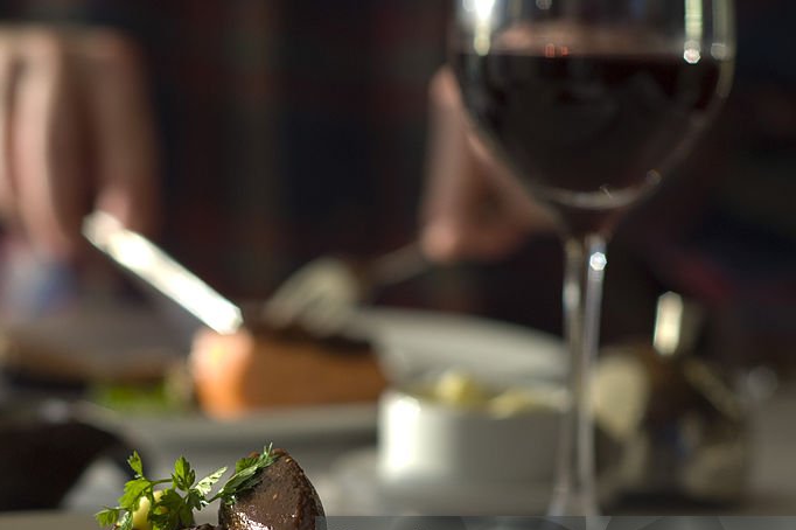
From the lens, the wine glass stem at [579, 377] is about 26.4 inches away.
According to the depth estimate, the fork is 44.2 inches from the camera.
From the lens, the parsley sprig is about 21.7 inches away.
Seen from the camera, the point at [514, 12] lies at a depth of 25.8 inches.
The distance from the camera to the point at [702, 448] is 29.8 inches.
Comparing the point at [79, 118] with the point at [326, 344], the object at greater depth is the point at [79, 118].
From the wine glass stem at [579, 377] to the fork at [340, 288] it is 18.0 inches.
